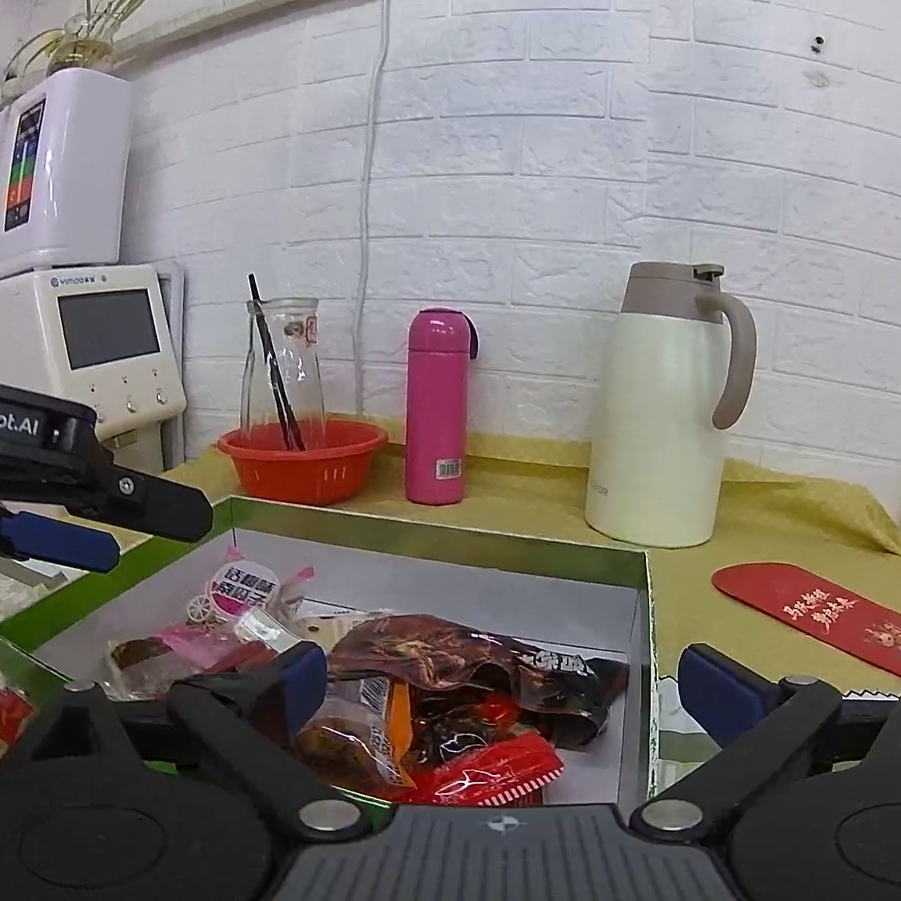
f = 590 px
### From the viewpoint of someone standing in front of the camera but facing away from the lens, on which side, left or right, does the red envelope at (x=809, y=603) sit relative to the pink bottle at (x=439, y=339)?
Right.

### Which direction, as seen by the camera, would carry the red envelope away from the pink bottle at (x=439, y=339) rather than toward it: right or left?
Right.

### If you crop this photo from the top edge downward, is the pink bottle at (x=439, y=339) the last of the two to be cut away, compared with the red envelope?
No.

### If pixel rows were numbered from the bottom of the photo upward, which of the pink bottle at (x=439, y=339) or the red envelope would sit on a higher-numbered row?
The pink bottle.

